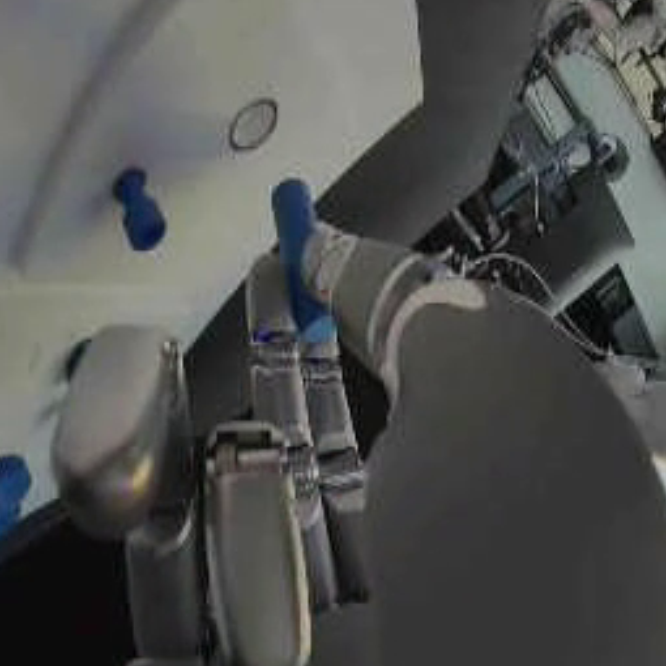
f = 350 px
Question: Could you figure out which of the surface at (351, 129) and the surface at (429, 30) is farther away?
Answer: surface at (351, 129)

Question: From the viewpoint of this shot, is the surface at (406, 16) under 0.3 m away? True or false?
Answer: True.

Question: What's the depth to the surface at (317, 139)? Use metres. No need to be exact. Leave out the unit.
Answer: 0.18

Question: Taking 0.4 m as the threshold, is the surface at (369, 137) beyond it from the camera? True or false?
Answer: False.

